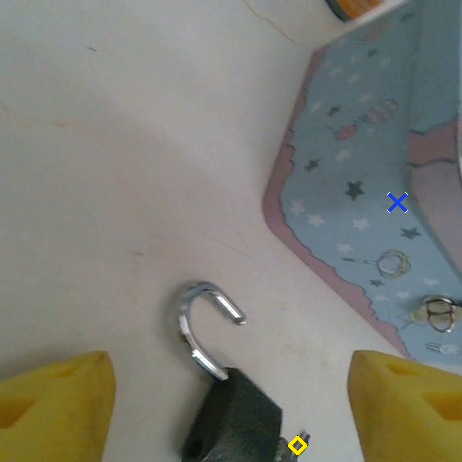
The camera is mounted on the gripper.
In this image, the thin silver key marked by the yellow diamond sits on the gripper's right.
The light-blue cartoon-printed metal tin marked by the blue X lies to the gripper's right.
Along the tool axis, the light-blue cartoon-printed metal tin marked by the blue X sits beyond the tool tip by 46 millimeters.
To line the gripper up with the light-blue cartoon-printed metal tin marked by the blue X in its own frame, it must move 26 millimeters up.
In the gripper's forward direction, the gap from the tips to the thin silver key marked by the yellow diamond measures 29 millimeters.
